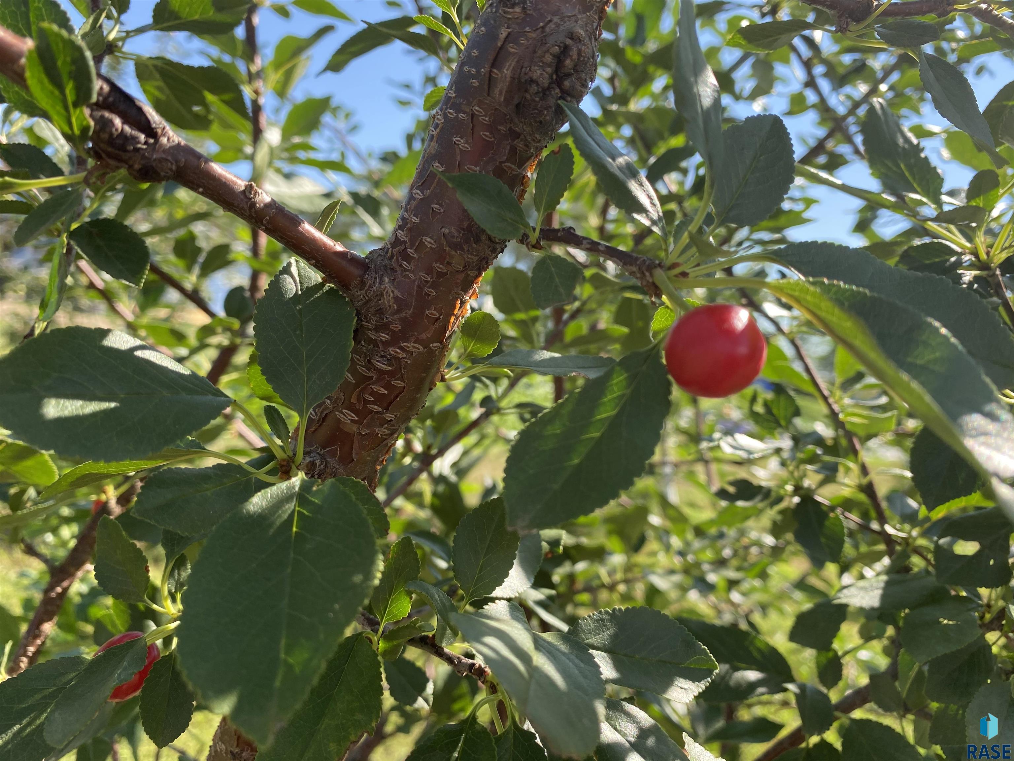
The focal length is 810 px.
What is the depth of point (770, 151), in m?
0.205
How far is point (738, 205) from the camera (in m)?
0.200
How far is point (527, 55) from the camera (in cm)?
20.4
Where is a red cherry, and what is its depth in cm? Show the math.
Location: (715, 350)
Edges: (666, 365), (762, 335)
Apparent size = √((762 − 666)² + (365 − 335)²) = 101 px
Physical size ≈ 2.0 cm
Distance from the camera = focal length × physical size / apparent size = 810 × 2.0 / 101 = 16.0 cm
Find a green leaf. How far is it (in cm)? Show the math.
Location: (275, 601)
Edges: (222, 710), (336, 479)
Apparent size = √((336 − 222)² + (710 − 479)²) = 258 px
Physical size ≈ 4.9 cm
Distance from the camera = focal length × physical size / apparent size = 810 × 4.9 / 258 = 15.4 cm
